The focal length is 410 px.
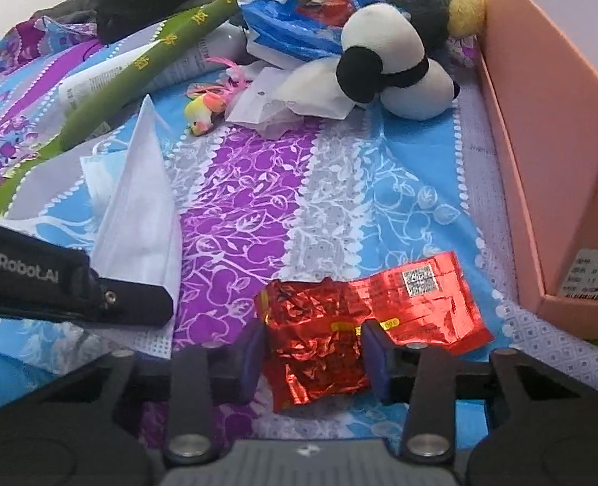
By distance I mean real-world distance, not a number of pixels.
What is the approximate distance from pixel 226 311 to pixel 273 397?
6.1 centimetres

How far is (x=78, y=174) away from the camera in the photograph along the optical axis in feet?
1.03

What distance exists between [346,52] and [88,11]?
2.635ft

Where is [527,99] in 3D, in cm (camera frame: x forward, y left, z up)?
(17.9, -11.9, 7.5)

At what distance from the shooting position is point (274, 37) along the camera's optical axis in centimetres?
32.6

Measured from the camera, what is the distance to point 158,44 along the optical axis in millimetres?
355

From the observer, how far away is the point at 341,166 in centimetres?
26.0

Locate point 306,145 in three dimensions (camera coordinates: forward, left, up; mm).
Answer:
(287, -5, 70)

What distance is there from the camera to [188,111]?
0.32 metres

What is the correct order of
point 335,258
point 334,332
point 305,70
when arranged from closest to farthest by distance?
point 334,332, point 335,258, point 305,70

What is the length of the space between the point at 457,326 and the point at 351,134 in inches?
7.38

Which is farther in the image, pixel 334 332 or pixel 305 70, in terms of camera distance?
pixel 305 70

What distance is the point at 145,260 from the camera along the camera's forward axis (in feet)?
0.64

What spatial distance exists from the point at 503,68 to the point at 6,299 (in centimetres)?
29.2

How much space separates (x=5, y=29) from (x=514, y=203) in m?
1.79

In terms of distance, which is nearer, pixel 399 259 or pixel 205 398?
pixel 205 398

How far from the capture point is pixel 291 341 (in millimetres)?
138

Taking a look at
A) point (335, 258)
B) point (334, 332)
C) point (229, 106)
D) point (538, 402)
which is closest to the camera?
point (538, 402)

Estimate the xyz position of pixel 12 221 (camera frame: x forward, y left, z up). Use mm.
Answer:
(271, 233, 15)

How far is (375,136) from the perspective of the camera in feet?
0.92

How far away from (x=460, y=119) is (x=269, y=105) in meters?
0.15

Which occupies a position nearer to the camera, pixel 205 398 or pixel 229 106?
pixel 205 398

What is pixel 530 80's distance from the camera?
0.17 metres
